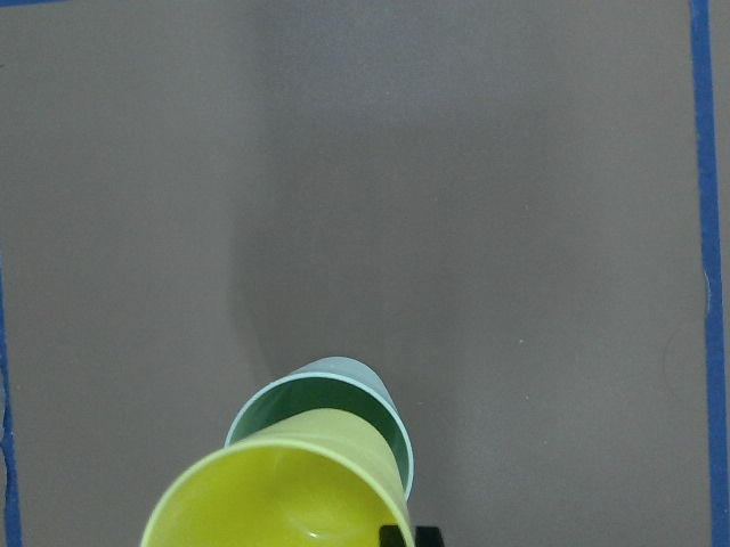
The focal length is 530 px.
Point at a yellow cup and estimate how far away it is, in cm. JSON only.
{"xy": [313, 481], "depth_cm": 21.0}
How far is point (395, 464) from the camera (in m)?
0.200
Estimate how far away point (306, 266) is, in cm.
29.7
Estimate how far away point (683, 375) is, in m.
0.288
